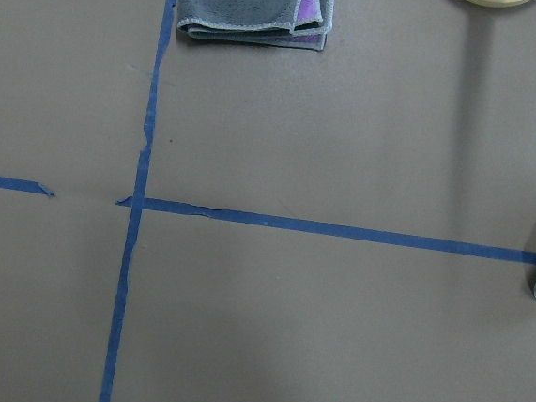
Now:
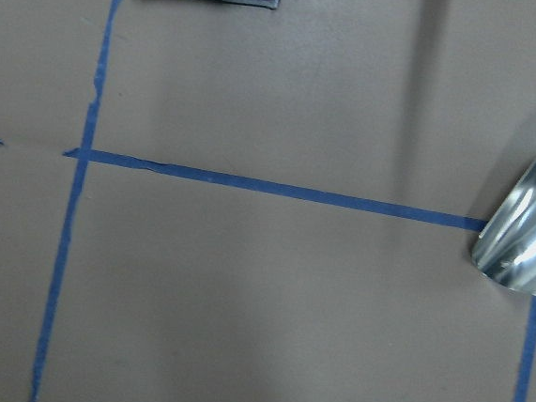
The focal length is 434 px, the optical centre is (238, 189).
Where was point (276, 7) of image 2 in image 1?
[322, 49]
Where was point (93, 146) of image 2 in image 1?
[146, 194]
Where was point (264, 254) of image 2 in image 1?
[323, 295]
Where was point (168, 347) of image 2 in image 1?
[231, 394]
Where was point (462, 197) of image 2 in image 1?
[517, 230]
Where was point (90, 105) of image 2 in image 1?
[141, 153]
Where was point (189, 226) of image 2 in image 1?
[246, 271]
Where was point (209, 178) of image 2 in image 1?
[265, 222]
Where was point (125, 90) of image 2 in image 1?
[175, 137]
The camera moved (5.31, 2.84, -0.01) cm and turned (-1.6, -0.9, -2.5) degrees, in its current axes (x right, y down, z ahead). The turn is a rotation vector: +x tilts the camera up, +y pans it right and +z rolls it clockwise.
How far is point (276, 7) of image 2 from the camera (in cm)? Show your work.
Match in image 1: (322, 49)
Lens distortion: small
Without the rotation = (322, 49) rotated by (1.6, 0.9, 2.5) degrees = (336, 39)
Disparity in x = 336 - 276 = 60 px
Pixels from centre = 336 - 238 = 98 px
Depth = (focal length * move right - pixels from centre * move ahead) / disparity = (434 * 5.31 - 98 * (-0.01)) / 60 = (2304.54 - (-0.98)) / 60 = 2305.52 / 60 = 38.4 cm
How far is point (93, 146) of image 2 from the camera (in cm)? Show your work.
Match in image 1: (146, 194)
Lens distortion: small
Without the rotation = (146, 194) rotated by (1.6, 0.9, 2.5) degrees = (153, 178)
Disparity in x = 153 - 93 = 60 px
Pixels from centre = 153 - 238 = -85 px
Depth = (focal length * move right - pixels from centre * move ahead) / disparity = (434 * 5.31 - (-85) * (-0.01)) / 60 = (2304.54 - 0.85) / 60 = 2303.69 / 60 = 38.4 cm
